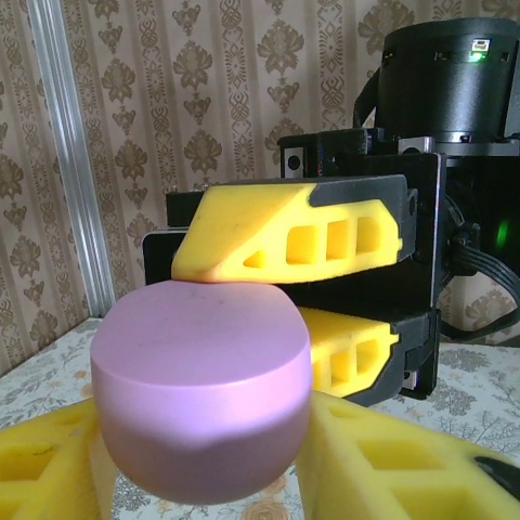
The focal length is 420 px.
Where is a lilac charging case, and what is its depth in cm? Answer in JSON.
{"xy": [202, 368], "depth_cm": 6.7}
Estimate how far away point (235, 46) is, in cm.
63.7
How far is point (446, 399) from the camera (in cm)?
47.1
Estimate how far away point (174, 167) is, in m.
0.734
